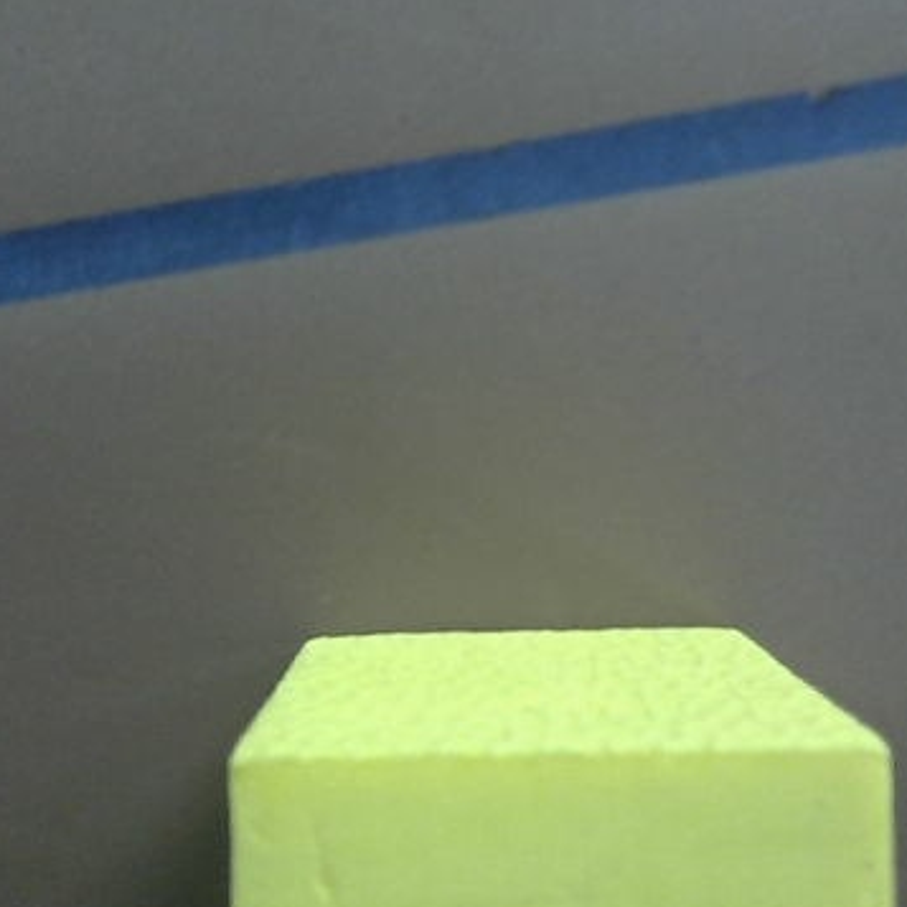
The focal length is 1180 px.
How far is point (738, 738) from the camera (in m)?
0.107
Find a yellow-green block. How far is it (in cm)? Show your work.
Pixel: (590, 816)
Endpoints: (232, 818), (890, 818)
Span in the image = 890 - 232 = 658 px
Actual span ≈ 5.7 cm
Distance = focal length * actual span / span in the image = 1180 * 5.7 / 658 = 10.2 cm
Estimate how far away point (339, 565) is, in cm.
16.4
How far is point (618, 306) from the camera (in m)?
0.164
